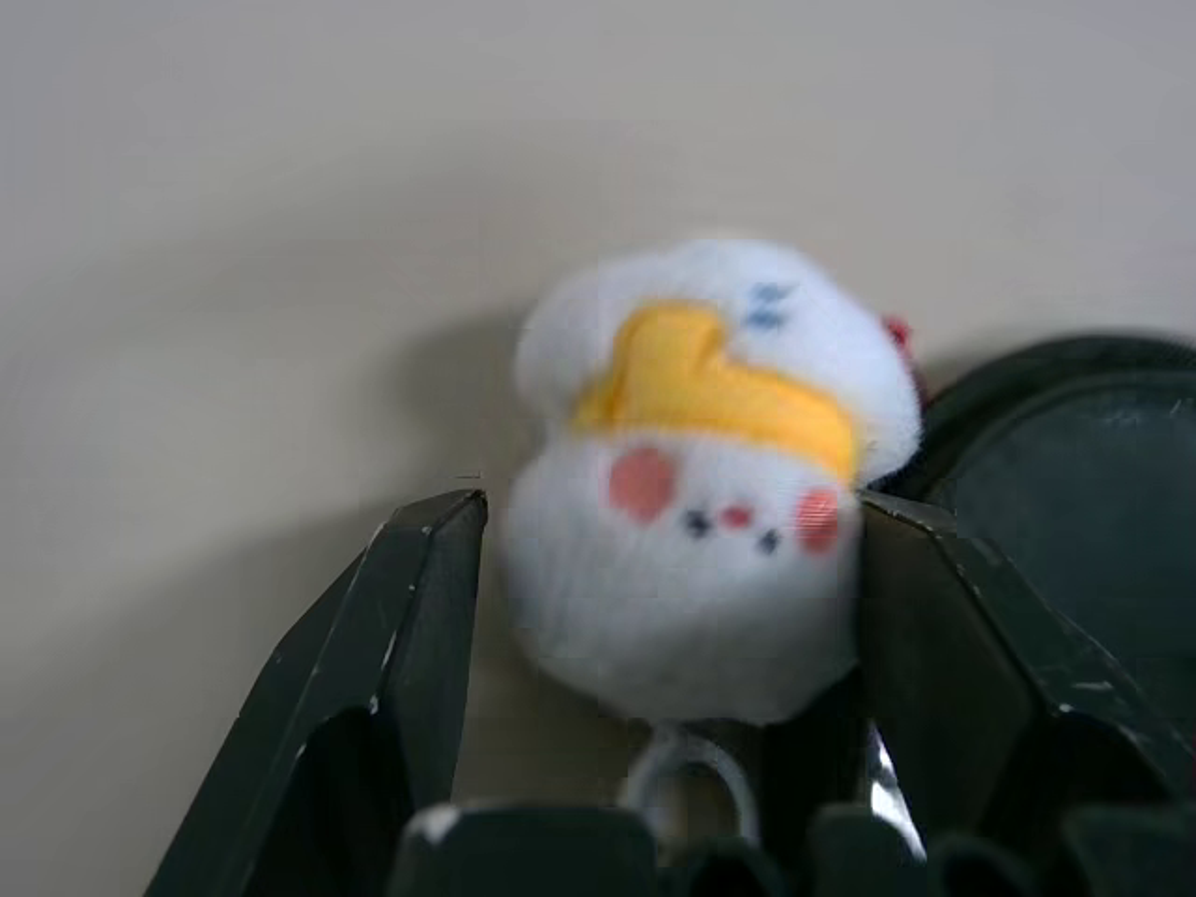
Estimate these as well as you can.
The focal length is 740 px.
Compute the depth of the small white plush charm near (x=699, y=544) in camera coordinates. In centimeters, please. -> 8.5 cm.
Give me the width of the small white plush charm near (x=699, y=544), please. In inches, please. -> 1.7 in.
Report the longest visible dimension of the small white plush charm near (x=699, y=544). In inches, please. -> 2.5 in.
